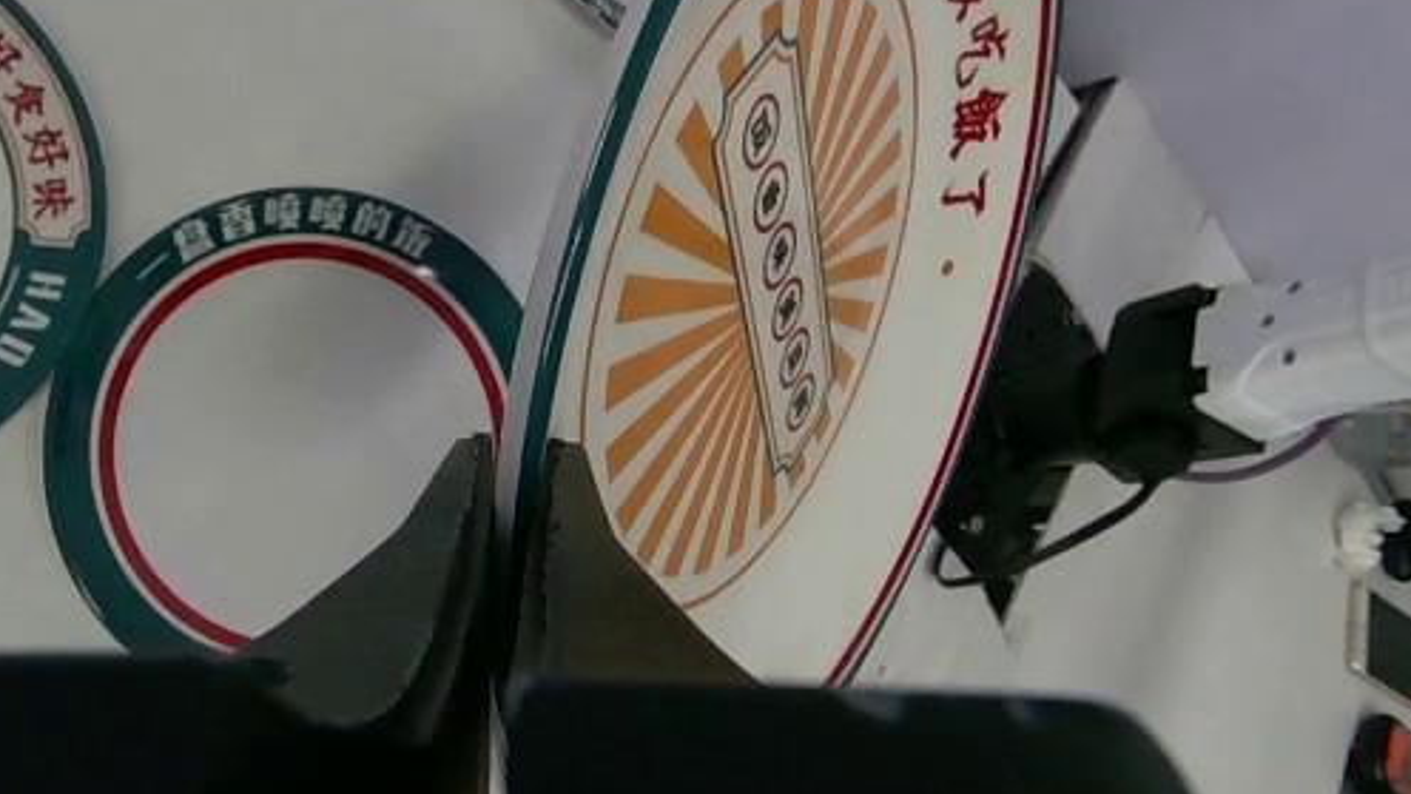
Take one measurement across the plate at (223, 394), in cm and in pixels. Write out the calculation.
Real size ≈ 19.3 cm
Opposite edges: (69, 569), (439, 228)
Apparent size = √((439 − 69)² + (569 − 228)²) = 503 px
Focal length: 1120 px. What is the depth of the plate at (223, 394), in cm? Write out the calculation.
Depth = focal length × real size / apparent size = 1120 × 19.3 / 503 = 43.0 cm
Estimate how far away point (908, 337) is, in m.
0.251
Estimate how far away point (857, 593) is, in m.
0.254
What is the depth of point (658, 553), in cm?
19.0
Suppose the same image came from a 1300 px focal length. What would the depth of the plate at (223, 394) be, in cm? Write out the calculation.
Depth = focal length × real size / apparent size = 1300 × 19.3 / 503 = 49.9 cm
